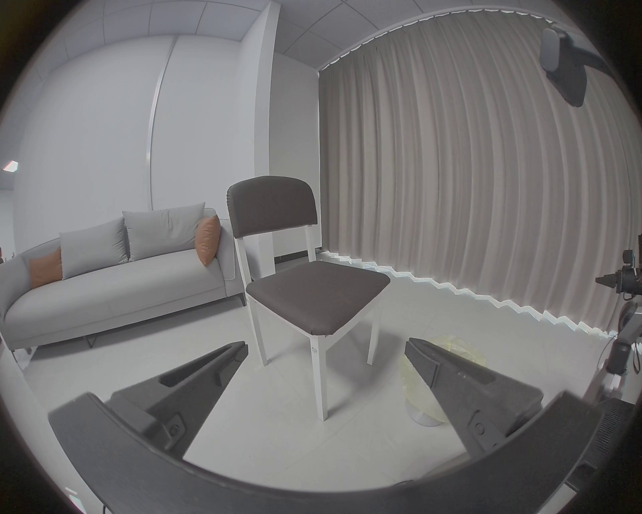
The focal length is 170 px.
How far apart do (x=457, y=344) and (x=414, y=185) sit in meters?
1.468

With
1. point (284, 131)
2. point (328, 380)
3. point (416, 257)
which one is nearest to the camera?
point (328, 380)

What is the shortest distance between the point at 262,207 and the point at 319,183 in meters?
1.981

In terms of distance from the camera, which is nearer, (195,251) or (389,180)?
(195,251)

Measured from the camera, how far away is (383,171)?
162.1 centimetres

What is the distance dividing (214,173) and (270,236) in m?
0.904

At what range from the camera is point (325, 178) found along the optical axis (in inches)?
88.78

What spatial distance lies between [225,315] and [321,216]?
5.900ft

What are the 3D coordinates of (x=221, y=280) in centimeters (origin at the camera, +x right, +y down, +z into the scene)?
(-64.8, 14.6, 101.8)

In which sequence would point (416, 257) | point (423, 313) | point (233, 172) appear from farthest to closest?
point (416, 257), point (233, 172), point (423, 313)

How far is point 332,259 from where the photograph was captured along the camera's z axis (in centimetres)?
227.0

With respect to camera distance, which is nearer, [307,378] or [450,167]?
[307,378]

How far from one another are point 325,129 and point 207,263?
2.269m

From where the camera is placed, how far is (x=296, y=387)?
0.601m

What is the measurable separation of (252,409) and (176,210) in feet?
4.876

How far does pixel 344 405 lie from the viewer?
518 mm

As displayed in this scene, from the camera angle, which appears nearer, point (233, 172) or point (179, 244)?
point (179, 244)

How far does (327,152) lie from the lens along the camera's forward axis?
6.953 feet

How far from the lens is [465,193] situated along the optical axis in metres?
1.118

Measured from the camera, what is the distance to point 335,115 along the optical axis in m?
1.885

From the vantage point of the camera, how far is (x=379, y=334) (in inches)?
35.53

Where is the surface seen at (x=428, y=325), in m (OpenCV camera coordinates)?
(0.661, 0.414, 0.929)

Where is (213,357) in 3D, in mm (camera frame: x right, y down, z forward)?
(-53, 49, 69)
